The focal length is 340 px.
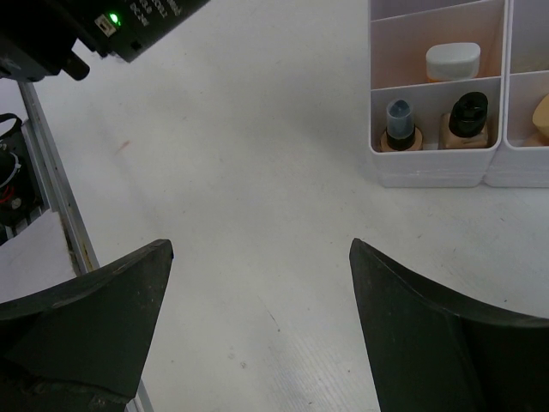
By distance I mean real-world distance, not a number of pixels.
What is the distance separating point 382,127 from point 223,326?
246mm

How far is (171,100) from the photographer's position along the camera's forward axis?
49.5cm

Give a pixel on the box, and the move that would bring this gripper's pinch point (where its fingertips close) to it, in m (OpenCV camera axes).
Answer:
[429, 172], offset (0.140, -0.050, 0.139)

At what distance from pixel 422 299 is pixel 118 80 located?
613 mm

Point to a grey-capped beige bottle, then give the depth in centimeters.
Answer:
(400, 124), 25.4 centimeters

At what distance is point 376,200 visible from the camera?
1.097 ft

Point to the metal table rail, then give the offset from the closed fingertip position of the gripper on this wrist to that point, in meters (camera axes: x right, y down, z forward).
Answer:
(51,172), offset (-0.358, -0.080, 0.395)

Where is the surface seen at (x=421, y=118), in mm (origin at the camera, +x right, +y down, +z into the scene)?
(124, -79, 283)

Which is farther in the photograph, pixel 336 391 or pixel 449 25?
pixel 336 391

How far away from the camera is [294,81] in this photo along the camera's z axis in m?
0.425

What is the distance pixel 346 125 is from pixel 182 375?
31.8cm

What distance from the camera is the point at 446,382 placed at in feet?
0.226

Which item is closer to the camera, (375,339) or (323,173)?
(375,339)

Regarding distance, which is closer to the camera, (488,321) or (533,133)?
(488,321)

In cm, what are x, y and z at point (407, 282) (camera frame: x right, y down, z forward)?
(3.8, 2.1, 9.6)

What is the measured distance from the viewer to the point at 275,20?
18.77 inches

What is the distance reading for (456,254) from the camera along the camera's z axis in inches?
11.50

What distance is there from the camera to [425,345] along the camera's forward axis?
7.8cm

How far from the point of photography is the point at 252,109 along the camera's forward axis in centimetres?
43.4

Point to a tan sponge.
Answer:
[542, 116]

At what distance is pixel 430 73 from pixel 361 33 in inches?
7.98
